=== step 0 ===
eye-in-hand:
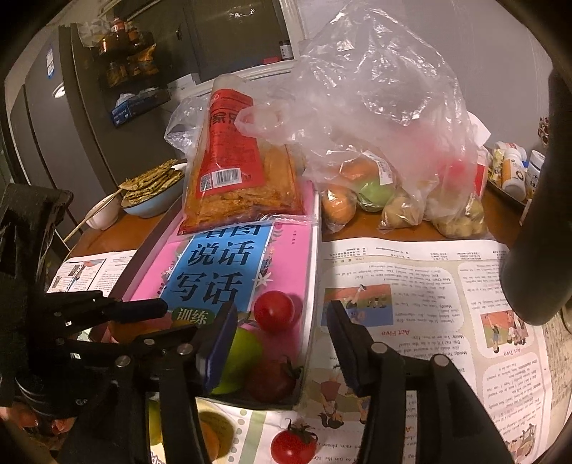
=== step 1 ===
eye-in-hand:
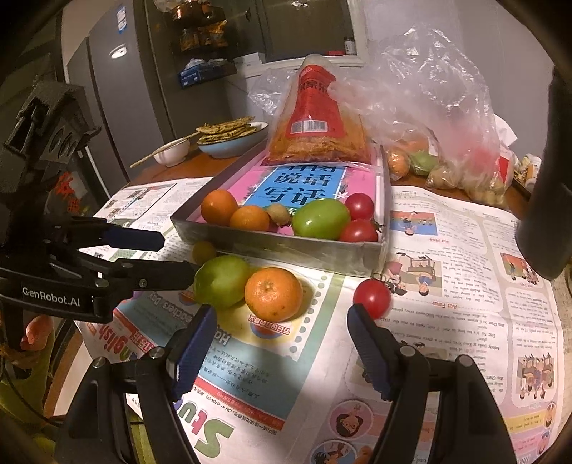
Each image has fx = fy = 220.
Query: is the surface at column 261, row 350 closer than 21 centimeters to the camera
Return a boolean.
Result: true
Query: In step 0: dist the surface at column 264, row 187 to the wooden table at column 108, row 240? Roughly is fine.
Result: around 40 centimeters
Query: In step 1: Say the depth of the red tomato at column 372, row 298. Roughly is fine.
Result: around 14 centimeters
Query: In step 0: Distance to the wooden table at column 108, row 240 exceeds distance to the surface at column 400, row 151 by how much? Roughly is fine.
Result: around 20 centimeters
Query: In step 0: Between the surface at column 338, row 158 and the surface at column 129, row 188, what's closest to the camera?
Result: the surface at column 338, row 158
